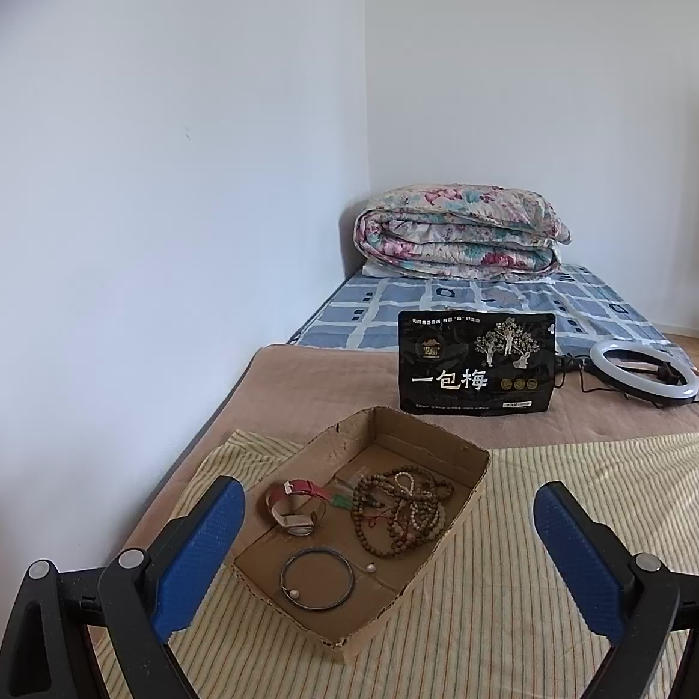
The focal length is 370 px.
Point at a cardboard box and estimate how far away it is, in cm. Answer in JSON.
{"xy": [448, 442], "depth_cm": 40.8}
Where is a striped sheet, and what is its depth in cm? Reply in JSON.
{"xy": [505, 601], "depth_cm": 28.2}
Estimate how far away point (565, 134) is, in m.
1.25
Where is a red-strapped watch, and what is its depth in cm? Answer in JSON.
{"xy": [297, 508], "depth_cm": 38.0}
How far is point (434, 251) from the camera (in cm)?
118.4
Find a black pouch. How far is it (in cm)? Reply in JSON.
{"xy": [478, 373], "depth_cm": 52.6}
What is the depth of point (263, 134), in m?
0.59
